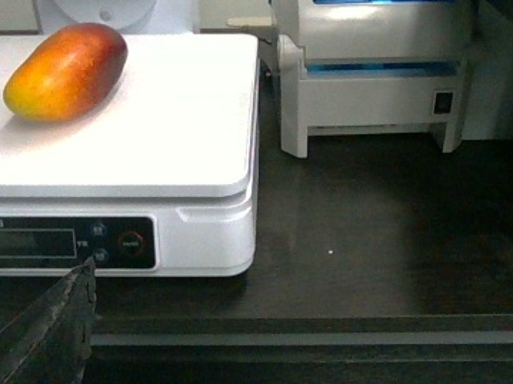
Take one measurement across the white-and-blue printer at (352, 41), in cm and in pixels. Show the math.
Actual span ≈ 18.5 cm
Edges: (272, 45), (484, 37)
Span in the image = sqrt((484 - 272)^2 + (45 - 37)^2) = 212 px
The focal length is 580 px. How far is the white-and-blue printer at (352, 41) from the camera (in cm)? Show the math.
Depth = focal length * actual span / span in the image = 580 * 18.5 / 212 = 50.6 cm
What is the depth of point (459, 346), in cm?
39.9
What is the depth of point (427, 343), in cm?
39.4
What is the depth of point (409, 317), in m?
0.39
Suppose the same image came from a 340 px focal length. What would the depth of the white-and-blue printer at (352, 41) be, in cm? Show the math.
Depth = focal length * actual span / span in the image = 340 * 18.5 / 212 = 29.7 cm
